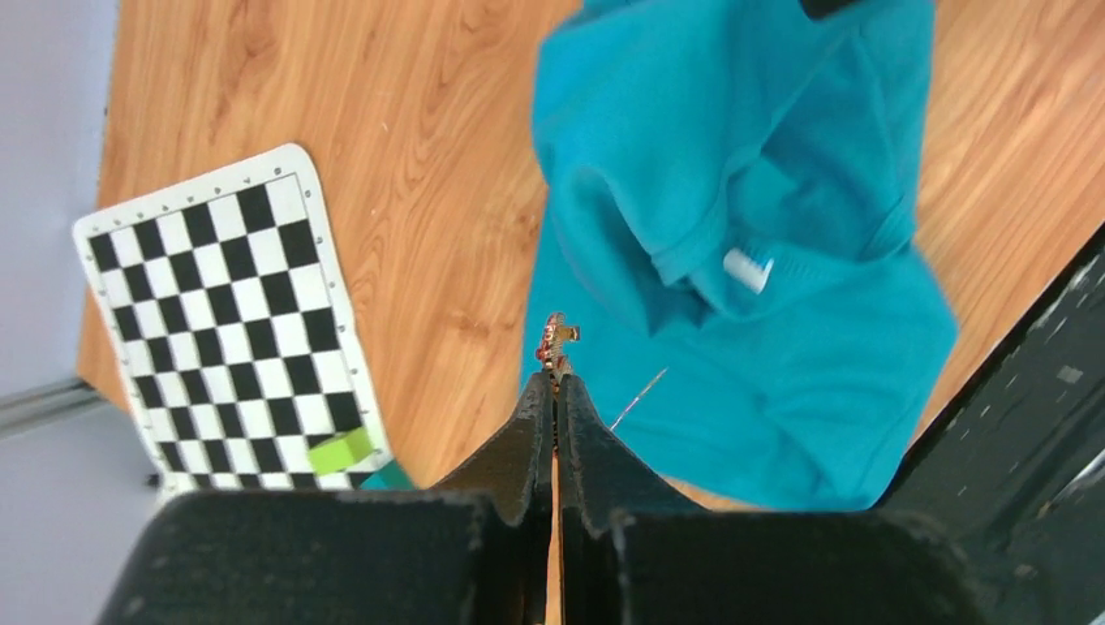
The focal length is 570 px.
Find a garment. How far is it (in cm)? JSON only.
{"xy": [734, 272], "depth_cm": 28.1}
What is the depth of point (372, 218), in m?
0.435
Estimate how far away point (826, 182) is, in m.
0.286
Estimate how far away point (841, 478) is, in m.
0.316
